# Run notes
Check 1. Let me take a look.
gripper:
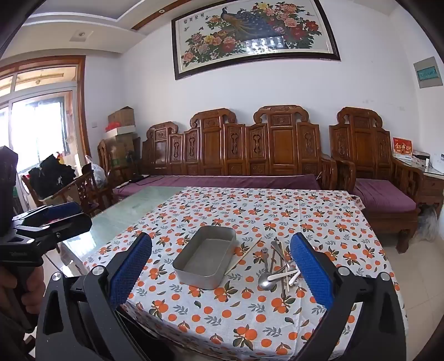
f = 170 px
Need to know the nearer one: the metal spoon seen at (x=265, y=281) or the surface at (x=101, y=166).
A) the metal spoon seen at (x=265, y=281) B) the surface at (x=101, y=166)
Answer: A) the metal spoon seen at (x=265, y=281)
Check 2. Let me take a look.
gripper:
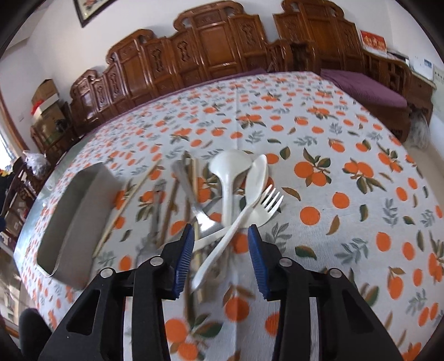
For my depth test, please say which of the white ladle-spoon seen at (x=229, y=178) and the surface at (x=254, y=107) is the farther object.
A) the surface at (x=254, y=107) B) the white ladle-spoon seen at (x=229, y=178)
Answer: A) the surface at (x=254, y=107)
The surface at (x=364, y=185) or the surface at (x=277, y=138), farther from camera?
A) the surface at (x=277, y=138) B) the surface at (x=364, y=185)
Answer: A) the surface at (x=277, y=138)
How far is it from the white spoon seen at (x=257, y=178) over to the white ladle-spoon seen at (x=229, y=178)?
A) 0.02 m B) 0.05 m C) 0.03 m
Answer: C) 0.03 m
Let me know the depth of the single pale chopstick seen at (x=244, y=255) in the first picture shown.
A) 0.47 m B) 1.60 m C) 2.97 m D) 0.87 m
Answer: A) 0.47 m
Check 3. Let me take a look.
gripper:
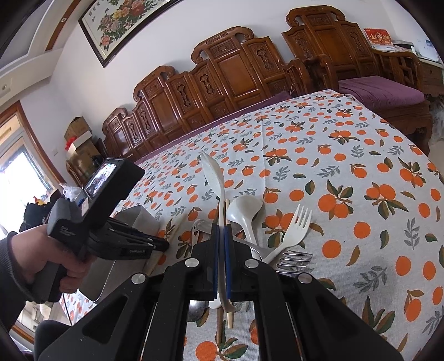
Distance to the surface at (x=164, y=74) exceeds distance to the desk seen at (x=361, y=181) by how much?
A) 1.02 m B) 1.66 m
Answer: A) 1.02 m
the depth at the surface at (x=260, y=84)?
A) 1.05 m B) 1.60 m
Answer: A) 1.05 m
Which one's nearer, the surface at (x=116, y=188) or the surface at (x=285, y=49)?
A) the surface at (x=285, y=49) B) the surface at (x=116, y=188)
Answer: B) the surface at (x=116, y=188)
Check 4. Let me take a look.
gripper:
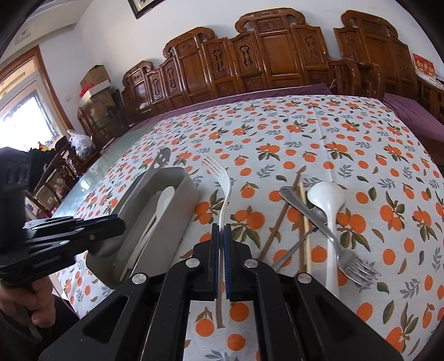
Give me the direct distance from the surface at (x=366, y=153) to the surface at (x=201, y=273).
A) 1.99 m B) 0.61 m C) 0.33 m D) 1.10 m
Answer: C) 0.33 m
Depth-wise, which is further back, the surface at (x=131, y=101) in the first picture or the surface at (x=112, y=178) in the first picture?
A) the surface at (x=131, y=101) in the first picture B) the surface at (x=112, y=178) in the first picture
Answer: A) the surface at (x=131, y=101) in the first picture
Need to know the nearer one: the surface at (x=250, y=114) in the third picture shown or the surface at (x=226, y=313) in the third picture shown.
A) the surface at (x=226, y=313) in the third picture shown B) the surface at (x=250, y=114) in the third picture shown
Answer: A) the surface at (x=226, y=313) in the third picture shown
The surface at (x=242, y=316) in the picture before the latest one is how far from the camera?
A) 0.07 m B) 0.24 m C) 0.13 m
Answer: C) 0.13 m
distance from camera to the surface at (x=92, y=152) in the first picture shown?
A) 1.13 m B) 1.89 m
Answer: B) 1.89 m
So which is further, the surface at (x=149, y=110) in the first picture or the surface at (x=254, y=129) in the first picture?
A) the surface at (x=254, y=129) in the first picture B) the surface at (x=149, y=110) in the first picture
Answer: B) the surface at (x=149, y=110) in the first picture
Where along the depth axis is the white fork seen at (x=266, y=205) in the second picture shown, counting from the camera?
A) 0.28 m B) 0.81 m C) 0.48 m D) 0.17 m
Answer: D) 0.17 m
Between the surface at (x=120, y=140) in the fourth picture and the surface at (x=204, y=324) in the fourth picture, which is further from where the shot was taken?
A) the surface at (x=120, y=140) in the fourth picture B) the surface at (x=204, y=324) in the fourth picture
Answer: A) the surface at (x=120, y=140) in the fourth picture
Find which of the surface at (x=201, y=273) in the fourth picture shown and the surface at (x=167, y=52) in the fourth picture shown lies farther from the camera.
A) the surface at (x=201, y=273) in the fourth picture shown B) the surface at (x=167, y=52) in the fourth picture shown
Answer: B) the surface at (x=167, y=52) in the fourth picture shown
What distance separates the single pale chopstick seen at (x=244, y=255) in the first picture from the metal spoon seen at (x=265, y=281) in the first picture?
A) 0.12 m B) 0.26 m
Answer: A) 0.12 m
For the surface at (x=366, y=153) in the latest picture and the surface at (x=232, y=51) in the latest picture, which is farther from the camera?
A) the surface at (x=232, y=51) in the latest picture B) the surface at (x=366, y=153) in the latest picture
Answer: A) the surface at (x=232, y=51) in the latest picture
